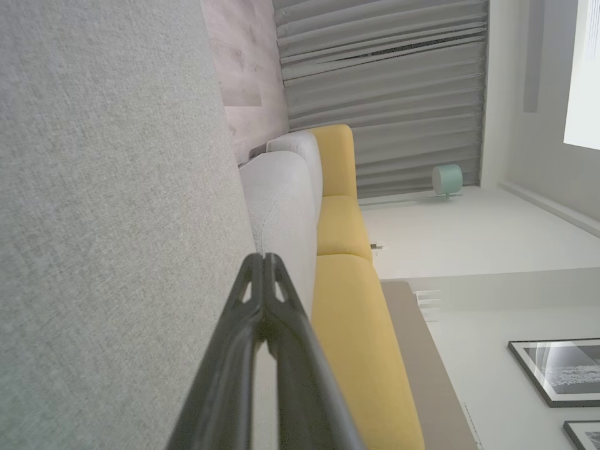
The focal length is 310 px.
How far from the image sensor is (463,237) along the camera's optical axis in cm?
250.8

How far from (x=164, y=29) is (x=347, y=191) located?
8.880 ft

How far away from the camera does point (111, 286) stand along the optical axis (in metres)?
0.135

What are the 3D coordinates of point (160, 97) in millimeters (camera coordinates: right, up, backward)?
(-94, 87, -199)

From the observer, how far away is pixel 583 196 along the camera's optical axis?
257.0 cm

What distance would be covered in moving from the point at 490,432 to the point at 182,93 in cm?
172.3

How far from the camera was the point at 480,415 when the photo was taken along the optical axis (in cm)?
140.1

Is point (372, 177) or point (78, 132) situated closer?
point (78, 132)

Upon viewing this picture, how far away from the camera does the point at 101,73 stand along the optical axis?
14.6 cm

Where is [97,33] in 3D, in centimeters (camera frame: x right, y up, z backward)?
(-10.4, 10.0, -14.7)

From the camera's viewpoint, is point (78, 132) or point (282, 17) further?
point (282, 17)

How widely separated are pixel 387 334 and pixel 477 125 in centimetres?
315.5

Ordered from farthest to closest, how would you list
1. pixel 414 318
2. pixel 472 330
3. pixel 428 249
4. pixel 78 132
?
pixel 428 249, pixel 472 330, pixel 414 318, pixel 78 132

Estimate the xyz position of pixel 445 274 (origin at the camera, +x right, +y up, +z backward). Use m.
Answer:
(0.909, -0.311, -2.023)

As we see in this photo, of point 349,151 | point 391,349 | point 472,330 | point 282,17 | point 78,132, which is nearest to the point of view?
point 78,132

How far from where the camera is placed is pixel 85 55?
13.6cm

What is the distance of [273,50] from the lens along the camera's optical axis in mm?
2891

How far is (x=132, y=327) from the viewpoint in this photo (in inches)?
5.78

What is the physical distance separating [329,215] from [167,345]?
2.198 m

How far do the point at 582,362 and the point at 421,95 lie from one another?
2.732 m

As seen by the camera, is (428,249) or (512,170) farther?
(512,170)

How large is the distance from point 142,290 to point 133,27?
0.161 metres

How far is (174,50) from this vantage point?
9.20 inches
